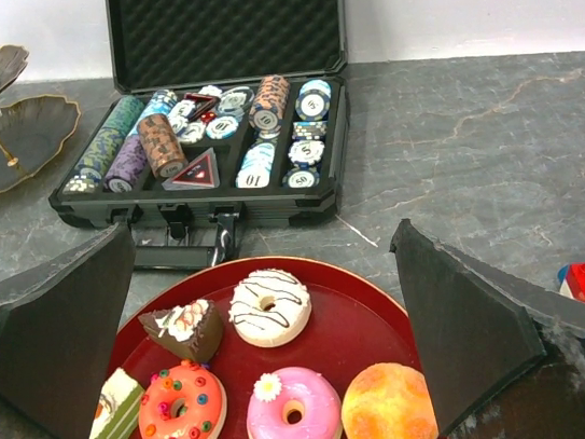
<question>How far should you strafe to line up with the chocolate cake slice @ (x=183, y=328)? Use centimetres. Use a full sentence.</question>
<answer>Laterally, the chocolate cake slice @ (x=183, y=328) lies away from the gripper tips by 6.7 cm left.</answer>
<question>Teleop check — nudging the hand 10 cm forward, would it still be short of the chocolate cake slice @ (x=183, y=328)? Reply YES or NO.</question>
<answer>NO.</answer>
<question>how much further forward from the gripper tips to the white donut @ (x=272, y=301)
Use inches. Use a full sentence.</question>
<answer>The approach-axis offset between the TCP and the white donut @ (x=272, y=301) is 3.8 in.</answer>
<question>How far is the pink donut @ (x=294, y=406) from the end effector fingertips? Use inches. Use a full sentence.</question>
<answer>The Euclidean distance from the gripper fingertips to the pink donut @ (x=294, y=406) is 9.4 in.</answer>
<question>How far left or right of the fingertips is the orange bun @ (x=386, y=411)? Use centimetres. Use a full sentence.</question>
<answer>The side offset from the fingertips to the orange bun @ (x=386, y=411) works out to 7.9 cm right.</answer>
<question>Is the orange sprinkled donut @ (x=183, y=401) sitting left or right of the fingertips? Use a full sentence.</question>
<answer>The lateral correction needed for the orange sprinkled donut @ (x=183, y=401) is to the left.</answer>
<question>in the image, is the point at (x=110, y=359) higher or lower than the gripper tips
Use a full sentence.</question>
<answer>The point at (x=110, y=359) is lower in the image.</answer>
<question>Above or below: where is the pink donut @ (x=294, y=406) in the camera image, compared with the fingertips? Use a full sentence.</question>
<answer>In the camera image, the pink donut @ (x=294, y=406) is below the fingertips.</answer>
